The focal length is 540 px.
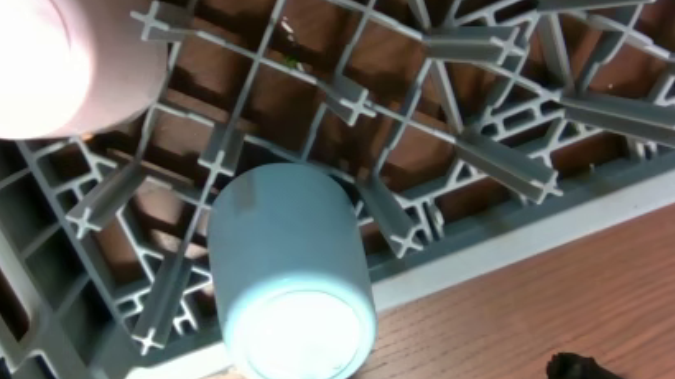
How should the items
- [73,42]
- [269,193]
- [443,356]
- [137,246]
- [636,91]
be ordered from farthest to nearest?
[443,356], [636,91], [137,246], [269,193], [73,42]

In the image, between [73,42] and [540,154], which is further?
[540,154]

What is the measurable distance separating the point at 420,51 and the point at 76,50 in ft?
0.567

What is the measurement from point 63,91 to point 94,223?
0.168 ft

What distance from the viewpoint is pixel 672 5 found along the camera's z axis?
27.5 cm

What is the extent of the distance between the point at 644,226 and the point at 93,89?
0.977ft

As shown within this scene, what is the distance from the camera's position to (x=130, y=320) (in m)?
0.280

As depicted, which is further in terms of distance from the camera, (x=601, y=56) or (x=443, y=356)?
(x=443, y=356)

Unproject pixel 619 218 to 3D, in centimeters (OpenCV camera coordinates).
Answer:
(13.7, 1.4, 28.1)

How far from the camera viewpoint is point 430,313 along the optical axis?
0.318m

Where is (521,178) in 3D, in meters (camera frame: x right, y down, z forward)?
(0.068, -0.004, 0.210)

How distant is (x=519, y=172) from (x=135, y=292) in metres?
0.196

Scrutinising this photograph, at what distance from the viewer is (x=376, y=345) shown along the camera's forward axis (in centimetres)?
31.9

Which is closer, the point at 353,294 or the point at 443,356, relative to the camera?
the point at 353,294

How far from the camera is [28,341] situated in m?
0.204

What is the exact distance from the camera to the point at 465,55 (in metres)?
0.228

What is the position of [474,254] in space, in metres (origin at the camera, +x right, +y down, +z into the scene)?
(0.068, 0.033, 0.277)

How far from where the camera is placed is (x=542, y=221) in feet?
0.907

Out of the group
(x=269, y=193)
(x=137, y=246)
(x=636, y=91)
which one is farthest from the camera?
(x=636, y=91)

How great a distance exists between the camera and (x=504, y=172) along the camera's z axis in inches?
8.80

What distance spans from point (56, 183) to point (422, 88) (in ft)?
0.627

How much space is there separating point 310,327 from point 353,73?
0.449 feet

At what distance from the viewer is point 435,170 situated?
0.957 feet
